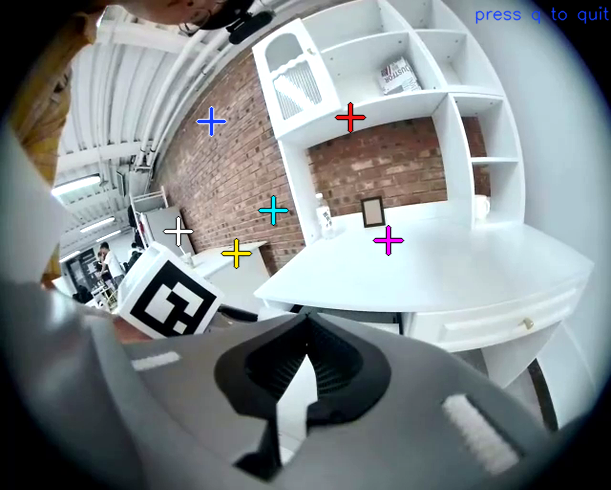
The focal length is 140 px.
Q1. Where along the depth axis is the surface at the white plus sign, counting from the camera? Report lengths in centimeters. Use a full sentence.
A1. The camera's distance to the surface at the white plus sign comes out to 166.3 cm.

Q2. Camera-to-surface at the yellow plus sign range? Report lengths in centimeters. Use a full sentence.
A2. The surface at the yellow plus sign has a depth from the camera of 102.0 cm.

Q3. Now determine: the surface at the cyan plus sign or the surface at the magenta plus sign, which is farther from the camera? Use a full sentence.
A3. Between the surface at the cyan plus sign and the surface at the magenta plus sign, the one lying at greater depth is the surface at the cyan plus sign.

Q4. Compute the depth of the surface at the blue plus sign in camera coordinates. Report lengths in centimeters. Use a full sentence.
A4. Looking through the camera, the surface at the blue plus sign is about 98.6 cm away.

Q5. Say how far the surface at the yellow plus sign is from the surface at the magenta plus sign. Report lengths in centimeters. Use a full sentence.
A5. The estimated distance from the surface at the magenta plus sign to the surface at the yellow plus sign is 99.4 cm.

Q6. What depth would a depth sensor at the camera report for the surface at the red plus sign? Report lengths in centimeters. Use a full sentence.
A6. By my estimate, the surface at the red plus sign is 45.6 cm from the camera.

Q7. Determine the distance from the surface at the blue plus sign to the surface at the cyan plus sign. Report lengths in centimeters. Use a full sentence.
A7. The actual distance between the surface at the blue plus sign and the surface at the cyan plus sign is close to 114.2 cm.

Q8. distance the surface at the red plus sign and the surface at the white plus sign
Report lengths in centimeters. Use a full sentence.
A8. The straight-line distance between the surface at the red plus sign and the surface at the white plus sign is 238.4 cm.

